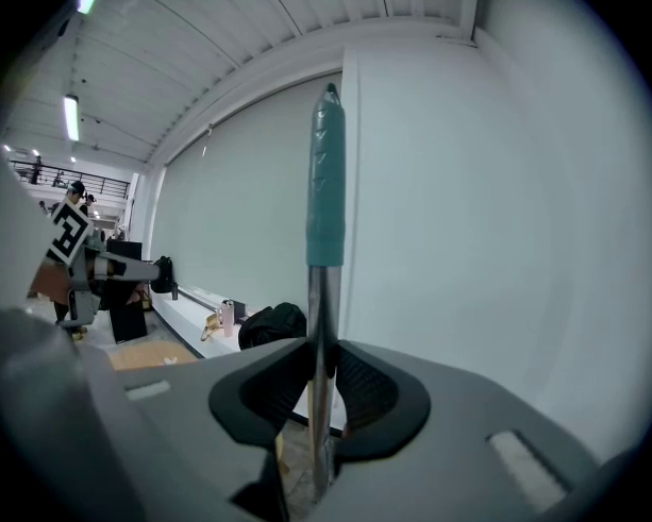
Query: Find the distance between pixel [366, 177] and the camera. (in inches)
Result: 23.7 in
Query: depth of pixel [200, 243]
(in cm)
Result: 134.1 cm
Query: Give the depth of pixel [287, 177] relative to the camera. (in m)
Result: 0.973 m
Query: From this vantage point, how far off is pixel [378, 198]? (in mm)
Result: 588 mm
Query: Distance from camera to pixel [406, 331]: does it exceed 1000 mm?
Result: No
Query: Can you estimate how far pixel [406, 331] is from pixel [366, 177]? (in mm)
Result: 627 mm
